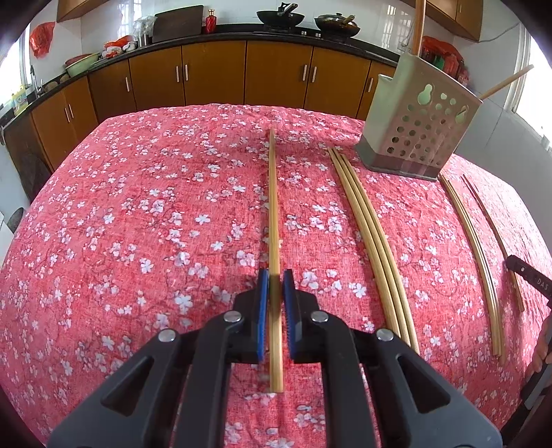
The 3D distance between the grey perforated utensil holder located at (416, 128) and the red flowered tablecloth located at (138, 214) comes to 28.5 cm.
The 3D distance between pixel (217, 372) and the bamboo chopstick located at (273, 207) comes to 13.2 cm.
The 3D distance between pixel (175, 166) and pixel (441, 216) comes to 29.6 cm.
The 3D distance between pixel (318, 333) and pixel (352, 222) comes to 12.0 cm.
The 3D distance between pixel (159, 284) and pixel (245, 138) comes to 18.8 cm.
The scene depth at the grey perforated utensil holder located at (416, 128) is 17.5 cm.
